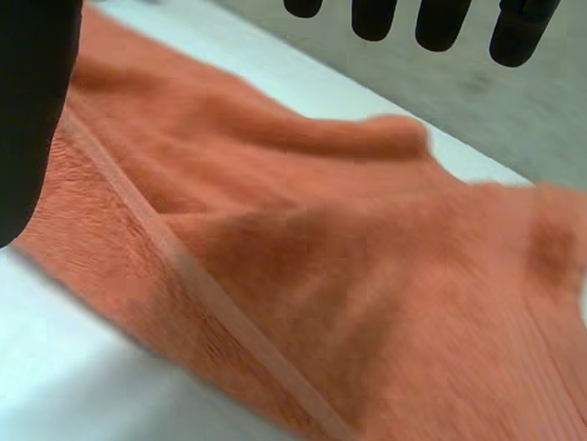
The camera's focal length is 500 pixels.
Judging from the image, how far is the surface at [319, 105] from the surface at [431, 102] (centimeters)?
19.9 centimeters
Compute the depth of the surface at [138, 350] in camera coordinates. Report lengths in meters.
0.193 meters
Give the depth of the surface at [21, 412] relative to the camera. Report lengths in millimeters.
158 millimeters
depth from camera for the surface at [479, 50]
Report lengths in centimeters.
59.7 centimeters
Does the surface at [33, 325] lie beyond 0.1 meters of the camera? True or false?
True
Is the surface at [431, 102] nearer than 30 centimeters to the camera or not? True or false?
False
